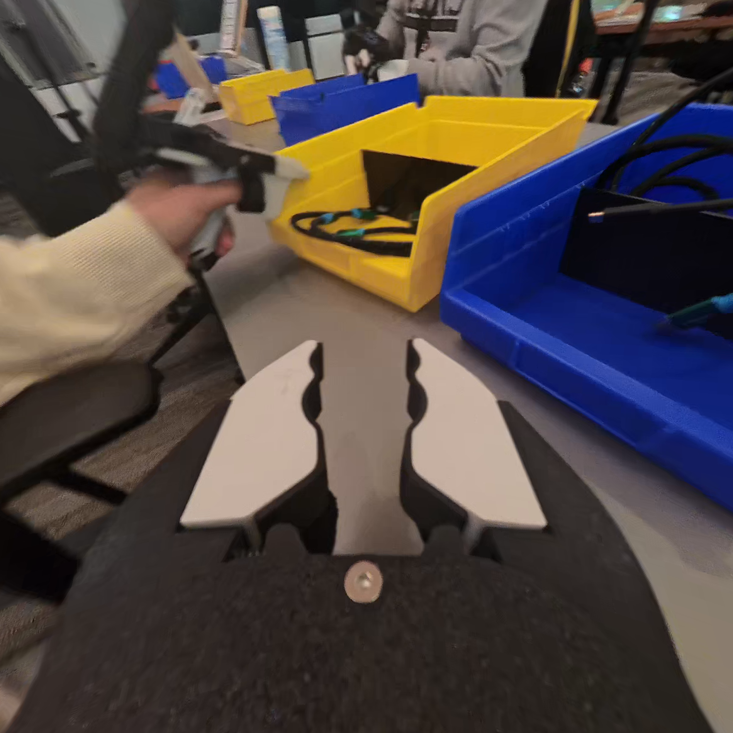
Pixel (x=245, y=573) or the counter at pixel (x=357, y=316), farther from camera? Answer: The counter at pixel (x=357, y=316).
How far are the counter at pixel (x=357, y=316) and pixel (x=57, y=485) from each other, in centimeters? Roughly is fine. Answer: ~54 centimeters.
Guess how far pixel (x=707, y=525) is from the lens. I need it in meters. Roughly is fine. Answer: ~0.15 meters.
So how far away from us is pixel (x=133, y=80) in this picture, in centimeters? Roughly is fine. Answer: ~22 centimeters.
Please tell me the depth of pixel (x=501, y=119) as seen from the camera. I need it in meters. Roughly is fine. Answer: ~0.38 meters.
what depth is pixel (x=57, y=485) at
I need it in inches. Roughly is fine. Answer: ~19 inches.
